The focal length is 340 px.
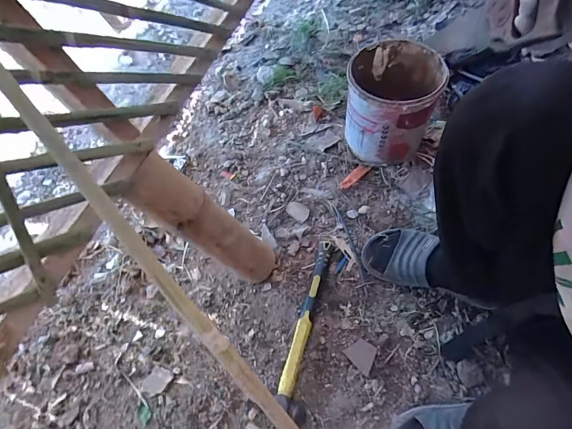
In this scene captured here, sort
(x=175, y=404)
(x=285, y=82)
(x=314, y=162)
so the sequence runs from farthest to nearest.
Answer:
(x=285, y=82), (x=314, y=162), (x=175, y=404)

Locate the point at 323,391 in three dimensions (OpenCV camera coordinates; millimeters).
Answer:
(64, 301, 579)

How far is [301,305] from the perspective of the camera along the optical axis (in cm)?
64.7

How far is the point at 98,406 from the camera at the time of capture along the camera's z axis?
1.934ft

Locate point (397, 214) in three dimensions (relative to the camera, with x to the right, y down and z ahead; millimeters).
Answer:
(237, 1, 724)

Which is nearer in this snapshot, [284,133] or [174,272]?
[174,272]

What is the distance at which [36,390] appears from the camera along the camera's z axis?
60.0 cm

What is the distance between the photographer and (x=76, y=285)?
2.295 feet

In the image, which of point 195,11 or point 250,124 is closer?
point 195,11

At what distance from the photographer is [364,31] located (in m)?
1.029

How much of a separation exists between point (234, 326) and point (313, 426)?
21.2 cm

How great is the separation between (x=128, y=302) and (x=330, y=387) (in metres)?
0.416

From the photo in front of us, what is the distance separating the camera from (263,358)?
0.606 metres

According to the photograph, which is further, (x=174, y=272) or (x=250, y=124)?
(x=250, y=124)

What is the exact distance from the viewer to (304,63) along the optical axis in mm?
956

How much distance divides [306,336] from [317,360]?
0.154ft

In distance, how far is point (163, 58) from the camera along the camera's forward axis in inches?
17.86

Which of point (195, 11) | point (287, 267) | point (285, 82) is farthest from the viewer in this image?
point (285, 82)

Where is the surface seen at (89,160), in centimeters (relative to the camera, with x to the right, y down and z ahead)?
(-21.9, -6.1, 37.9)

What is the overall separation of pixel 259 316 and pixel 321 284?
0.133m

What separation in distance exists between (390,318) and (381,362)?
0.077 metres

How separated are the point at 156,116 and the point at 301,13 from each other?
883mm

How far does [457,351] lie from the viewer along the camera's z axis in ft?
1.902
